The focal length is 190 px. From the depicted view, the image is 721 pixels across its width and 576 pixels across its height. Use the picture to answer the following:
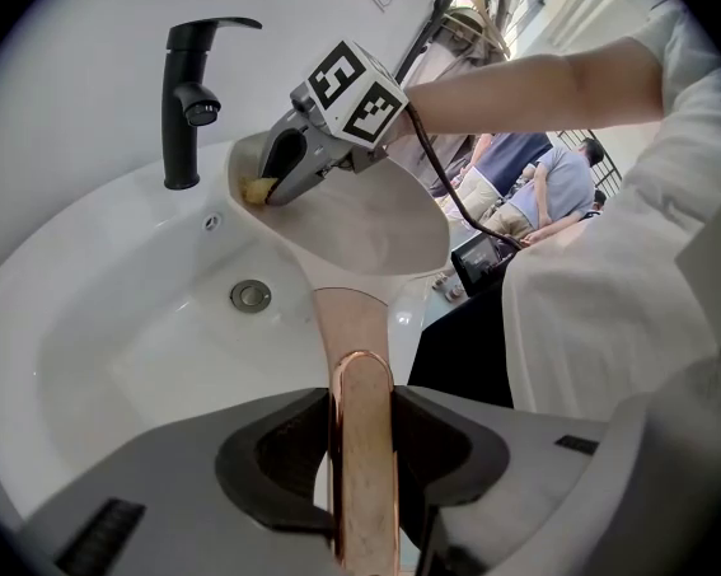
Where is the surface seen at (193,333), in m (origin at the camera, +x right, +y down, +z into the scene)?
(-0.221, 0.060, 0.203)

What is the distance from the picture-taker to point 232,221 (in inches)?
8.95

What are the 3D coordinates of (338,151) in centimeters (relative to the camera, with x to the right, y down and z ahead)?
(-2.2, -14.0, 17.2)

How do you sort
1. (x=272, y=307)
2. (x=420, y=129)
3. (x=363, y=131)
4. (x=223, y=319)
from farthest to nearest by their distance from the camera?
(x=272, y=307), (x=223, y=319), (x=420, y=129), (x=363, y=131)

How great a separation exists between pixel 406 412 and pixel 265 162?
0.28 meters

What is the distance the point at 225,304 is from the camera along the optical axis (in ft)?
0.80

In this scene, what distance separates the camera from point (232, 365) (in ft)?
0.68

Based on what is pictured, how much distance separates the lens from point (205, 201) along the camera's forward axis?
18.3 centimetres

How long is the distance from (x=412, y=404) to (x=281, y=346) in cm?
22.2

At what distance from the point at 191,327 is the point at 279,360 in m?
0.13

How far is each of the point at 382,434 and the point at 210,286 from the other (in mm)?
296

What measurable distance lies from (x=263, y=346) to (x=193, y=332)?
0.10m

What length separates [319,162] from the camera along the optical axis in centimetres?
18.1

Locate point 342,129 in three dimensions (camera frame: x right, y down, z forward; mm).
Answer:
(-16, -140, 140)

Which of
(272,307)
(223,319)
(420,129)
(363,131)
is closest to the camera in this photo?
(363,131)

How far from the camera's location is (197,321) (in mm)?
213

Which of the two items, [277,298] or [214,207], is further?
[277,298]

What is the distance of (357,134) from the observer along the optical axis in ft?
0.50

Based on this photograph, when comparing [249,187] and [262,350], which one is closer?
[249,187]

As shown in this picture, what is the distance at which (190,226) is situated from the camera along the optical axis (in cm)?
17.4

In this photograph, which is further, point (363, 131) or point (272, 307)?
point (272, 307)

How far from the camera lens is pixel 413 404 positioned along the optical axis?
0.07 m

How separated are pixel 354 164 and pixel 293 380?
0.28 metres
